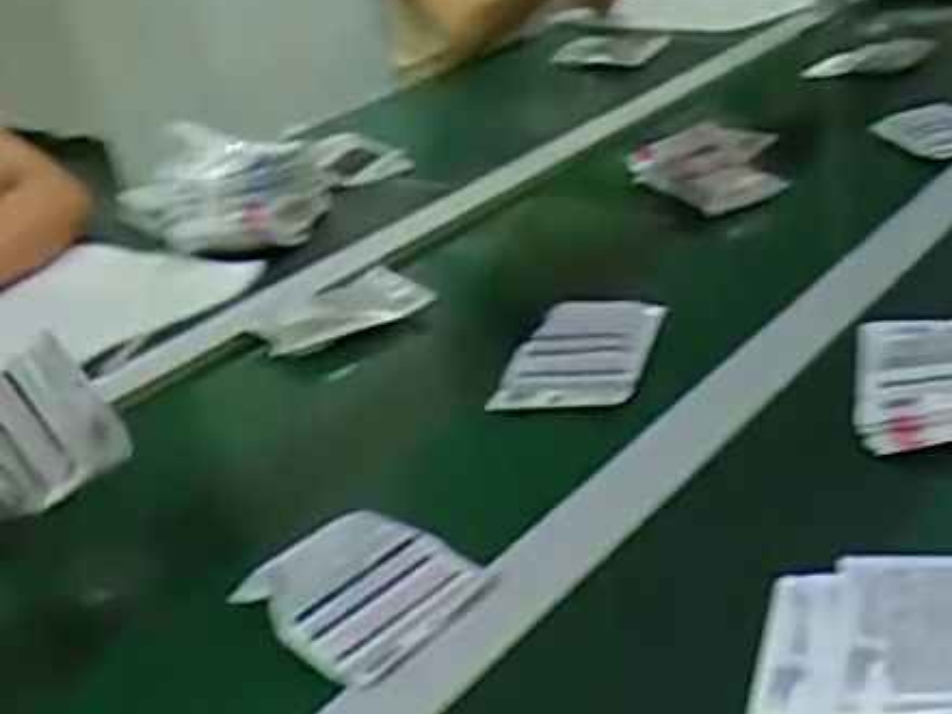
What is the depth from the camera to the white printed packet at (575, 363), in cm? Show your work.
Edge pixels: (486, 410), (666, 308)
True size parallel to the image plane ≈ 14.9 cm
Apparent size = sqrt((666 - 486)^2 + (410 - 308)^2) = 207 px
Focal length ≈ 1200 px
Distance from the camera = focal length * true size / apparent size = 1200 * 14.9 / 207 = 86.4 cm
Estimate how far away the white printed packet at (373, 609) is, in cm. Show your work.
Edge pixels: (302, 662), (432, 534)
True size parallel to the image plane ≈ 9.8 cm
Apparent size = sqrt((432 - 302)^2 + (662 - 534)^2) = 182 px
Distance from the camera = focal length * true size / apparent size = 1200 * 9.8 / 182 = 64.6 cm
